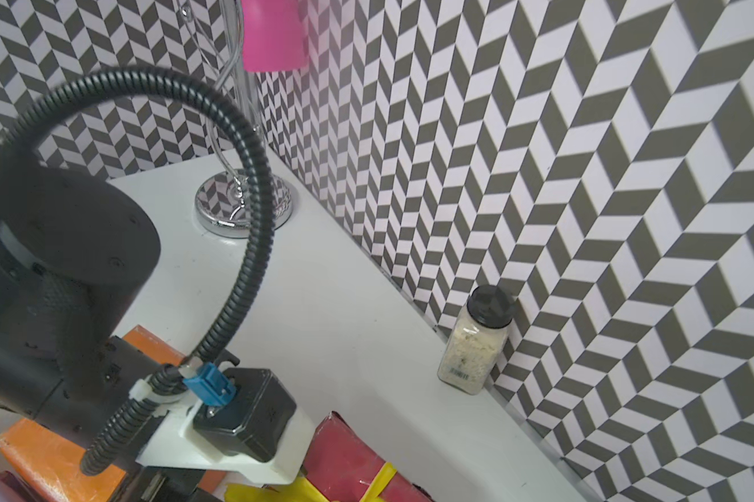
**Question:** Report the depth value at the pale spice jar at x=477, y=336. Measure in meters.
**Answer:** 0.386 m.

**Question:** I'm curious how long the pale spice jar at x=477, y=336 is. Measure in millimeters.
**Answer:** Approximately 116 mm.

